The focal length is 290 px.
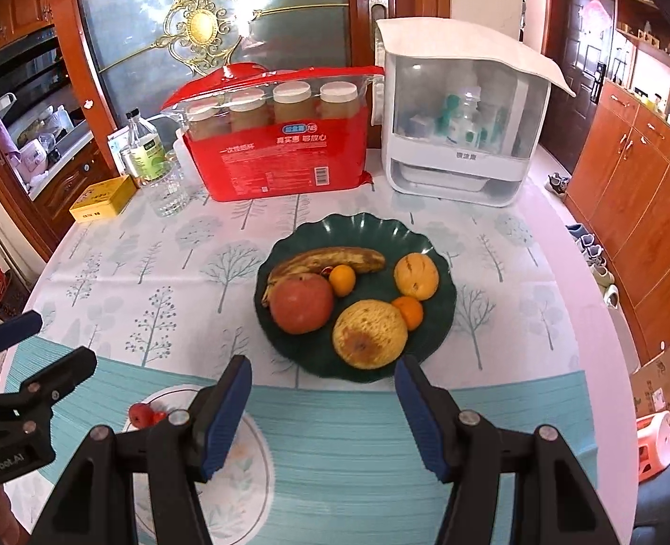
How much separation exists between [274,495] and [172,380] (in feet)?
0.580

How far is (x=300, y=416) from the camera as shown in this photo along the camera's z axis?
26.5 centimetres

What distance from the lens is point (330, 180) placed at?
46.6cm

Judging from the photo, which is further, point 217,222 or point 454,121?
point 217,222

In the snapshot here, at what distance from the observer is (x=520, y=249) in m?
0.391

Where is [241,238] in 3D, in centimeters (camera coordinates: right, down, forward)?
(-14.2, -5.2, 42.5)

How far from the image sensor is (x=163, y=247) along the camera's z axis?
0.426 metres

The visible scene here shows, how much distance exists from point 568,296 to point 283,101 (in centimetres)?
50.2

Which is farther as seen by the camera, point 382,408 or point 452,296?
point 452,296

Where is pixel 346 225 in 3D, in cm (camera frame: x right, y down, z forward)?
(1.6, -6.6, 40.0)

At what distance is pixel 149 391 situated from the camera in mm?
276

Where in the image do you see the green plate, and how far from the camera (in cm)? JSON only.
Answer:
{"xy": [372, 292], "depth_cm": 34.5}

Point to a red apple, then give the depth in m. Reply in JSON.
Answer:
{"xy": [302, 304], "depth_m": 0.285}

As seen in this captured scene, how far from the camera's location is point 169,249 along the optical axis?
0.422 meters

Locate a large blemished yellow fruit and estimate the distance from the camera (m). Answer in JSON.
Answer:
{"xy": [370, 334], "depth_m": 0.248}

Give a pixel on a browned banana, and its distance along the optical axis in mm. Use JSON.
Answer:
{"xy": [327, 261], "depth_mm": 343}

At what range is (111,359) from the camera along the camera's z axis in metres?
0.298

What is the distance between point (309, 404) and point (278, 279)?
0.145 metres

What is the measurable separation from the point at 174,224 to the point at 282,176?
21.7cm

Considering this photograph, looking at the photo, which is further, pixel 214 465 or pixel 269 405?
pixel 269 405

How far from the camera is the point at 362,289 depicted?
0.348 metres
